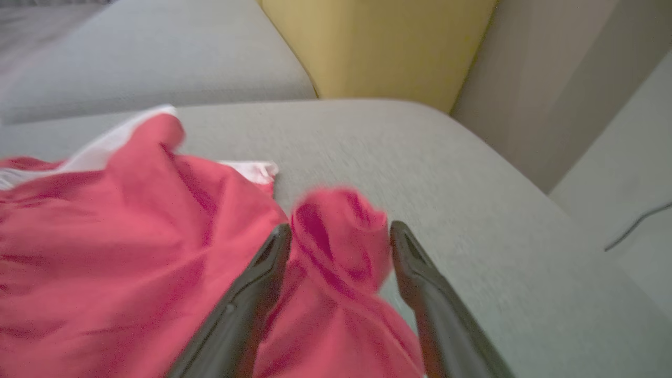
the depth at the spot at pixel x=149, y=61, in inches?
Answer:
About 18.2 inches.
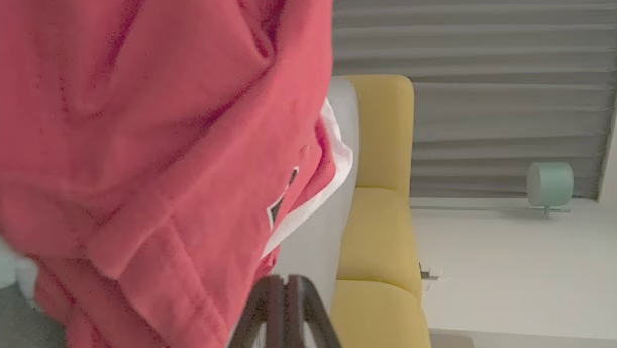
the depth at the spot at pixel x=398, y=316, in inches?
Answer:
About 60.5 inches.
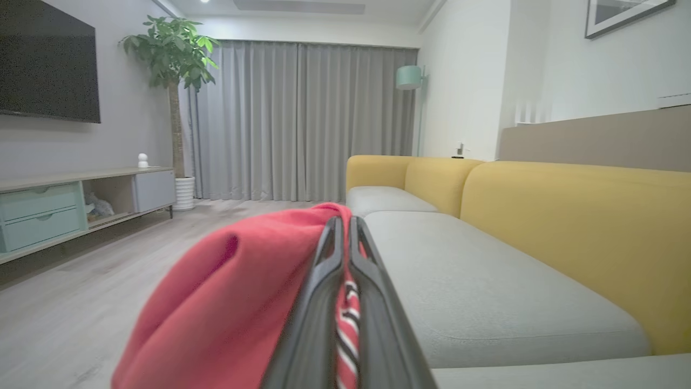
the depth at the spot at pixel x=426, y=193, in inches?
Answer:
About 83.4 inches.
